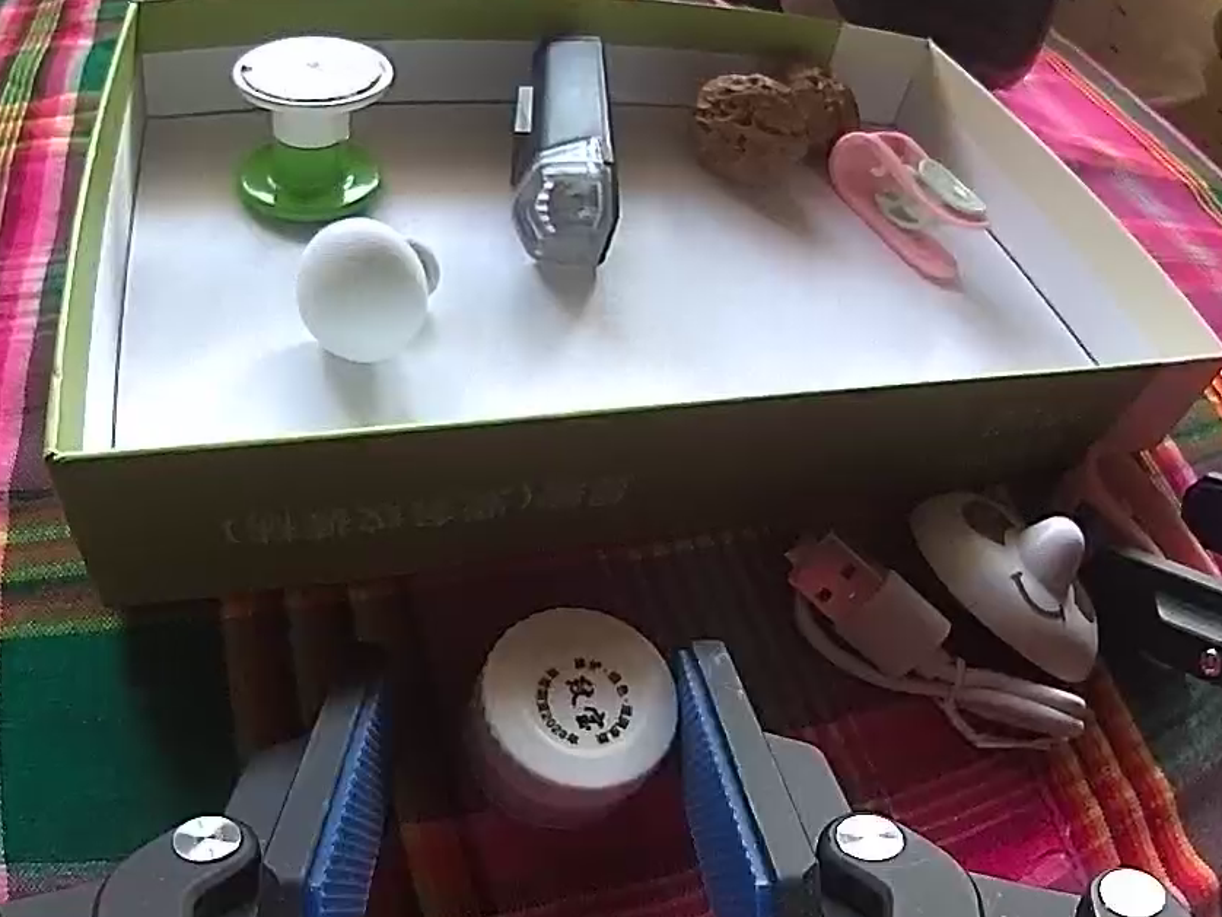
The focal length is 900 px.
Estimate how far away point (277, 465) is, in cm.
10.9
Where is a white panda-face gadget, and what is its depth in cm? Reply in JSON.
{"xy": [1015, 578], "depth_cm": 13.2}
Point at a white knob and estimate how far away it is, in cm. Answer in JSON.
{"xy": [366, 289], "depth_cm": 15.0}
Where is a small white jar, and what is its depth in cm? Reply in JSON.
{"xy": [573, 716], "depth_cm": 11.0}
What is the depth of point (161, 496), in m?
0.107
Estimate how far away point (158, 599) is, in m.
0.126
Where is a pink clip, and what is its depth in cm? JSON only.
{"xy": [913, 198], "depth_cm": 21.5}
